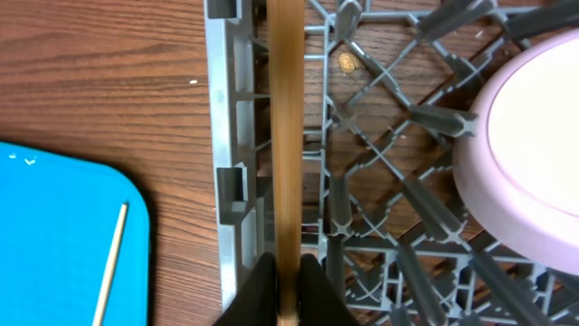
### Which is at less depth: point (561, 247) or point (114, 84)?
point (561, 247)

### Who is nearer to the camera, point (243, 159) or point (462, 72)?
point (243, 159)

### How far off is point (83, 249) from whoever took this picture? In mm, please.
291

